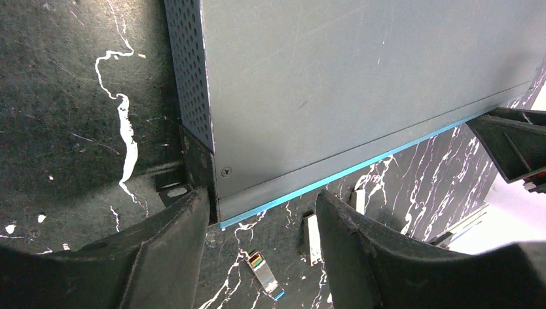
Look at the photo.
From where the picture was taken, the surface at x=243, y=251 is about 9.4 inches away.
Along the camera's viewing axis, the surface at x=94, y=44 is 4.8 inches out.
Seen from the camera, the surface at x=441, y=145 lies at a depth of 15.5 inches.
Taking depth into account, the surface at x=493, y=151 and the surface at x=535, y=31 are 5.1 inches apart.
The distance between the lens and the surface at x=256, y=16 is 4.4 inches.
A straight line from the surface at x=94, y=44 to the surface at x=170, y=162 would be 2.8 inches long.
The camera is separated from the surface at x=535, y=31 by 12.0 inches.
